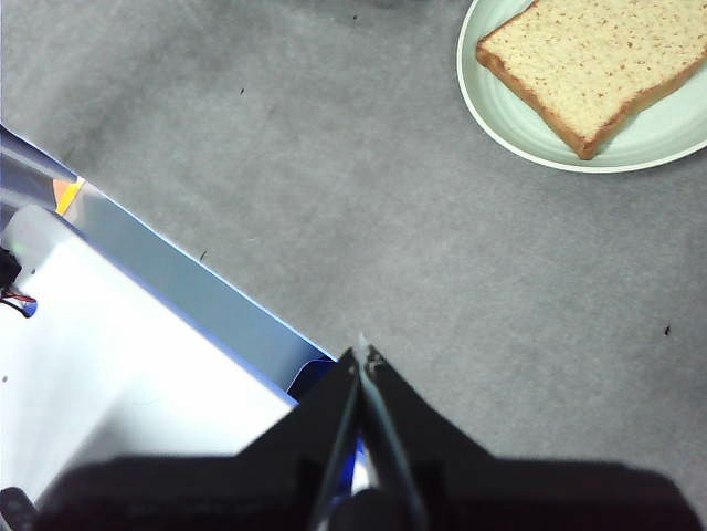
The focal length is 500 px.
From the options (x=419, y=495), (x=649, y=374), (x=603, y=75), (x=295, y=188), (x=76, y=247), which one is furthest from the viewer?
(x=76, y=247)

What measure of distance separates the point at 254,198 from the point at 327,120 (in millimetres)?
89

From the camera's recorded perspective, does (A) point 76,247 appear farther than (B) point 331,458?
Yes

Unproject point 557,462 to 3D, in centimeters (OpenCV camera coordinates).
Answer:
(2.3, 2.3, 5.9)

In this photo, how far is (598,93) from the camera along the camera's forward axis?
328 mm

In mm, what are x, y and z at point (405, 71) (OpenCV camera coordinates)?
(35, -156, 404)

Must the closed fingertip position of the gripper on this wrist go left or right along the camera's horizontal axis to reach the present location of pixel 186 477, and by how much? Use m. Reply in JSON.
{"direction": "left", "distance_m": 0.019}

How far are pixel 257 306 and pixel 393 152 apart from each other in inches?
6.46

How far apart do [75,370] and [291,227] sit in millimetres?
237

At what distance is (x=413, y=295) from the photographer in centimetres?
35.1

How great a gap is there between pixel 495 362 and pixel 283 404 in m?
0.16

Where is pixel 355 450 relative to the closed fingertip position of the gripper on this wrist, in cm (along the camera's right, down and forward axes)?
(-0.2, 1.9, -1.3)

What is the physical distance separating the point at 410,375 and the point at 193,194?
9.87 inches

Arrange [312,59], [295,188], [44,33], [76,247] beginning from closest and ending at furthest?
[295,188]
[312,59]
[76,247]
[44,33]

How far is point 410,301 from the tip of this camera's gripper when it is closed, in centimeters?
22.0

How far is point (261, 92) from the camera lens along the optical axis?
44.6cm

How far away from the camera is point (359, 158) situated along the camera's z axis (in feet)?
1.29

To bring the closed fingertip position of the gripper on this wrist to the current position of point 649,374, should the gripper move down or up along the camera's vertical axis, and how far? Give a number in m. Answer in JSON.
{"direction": "down", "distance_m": 0.038}

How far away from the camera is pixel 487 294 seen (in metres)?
0.33

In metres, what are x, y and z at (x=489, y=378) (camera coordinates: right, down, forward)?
(0.082, 0.074, 0.320)

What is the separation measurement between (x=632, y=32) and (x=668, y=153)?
0.09 metres

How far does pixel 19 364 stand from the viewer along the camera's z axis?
0.47 m

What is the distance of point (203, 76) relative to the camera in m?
0.47

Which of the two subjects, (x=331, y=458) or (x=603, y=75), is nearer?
(x=331, y=458)

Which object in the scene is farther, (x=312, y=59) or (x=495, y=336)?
(x=312, y=59)

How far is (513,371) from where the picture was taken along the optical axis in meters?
0.32

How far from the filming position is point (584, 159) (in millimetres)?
331
